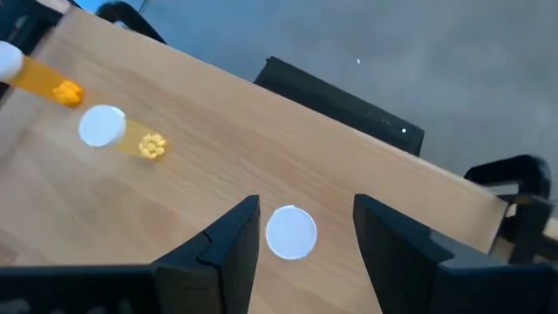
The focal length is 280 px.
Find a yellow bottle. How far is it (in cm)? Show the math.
Pixel: (28, 74)
Edges: (28, 92), (44, 65)
Span in pixels = sqrt((44 - 28)**2 + (92 - 65)**2) = 31 px
Physical span ~ 2.4 cm
Depth = focal length * physical span / span in pixels = 280 * 2.4 / 31 = 21.7 cm
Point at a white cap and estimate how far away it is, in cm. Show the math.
Pixel: (291, 230)
Edges: (276, 255), (305, 212)
Span in pixels = sqrt((305 - 276)**2 + (255 - 212)**2) = 52 px
Physical span ~ 2.6 cm
Depth = focal length * physical span / span in pixels = 280 * 2.6 / 52 = 14.0 cm
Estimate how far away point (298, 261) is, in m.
0.198
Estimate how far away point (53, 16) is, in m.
0.432
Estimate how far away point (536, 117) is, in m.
1.125
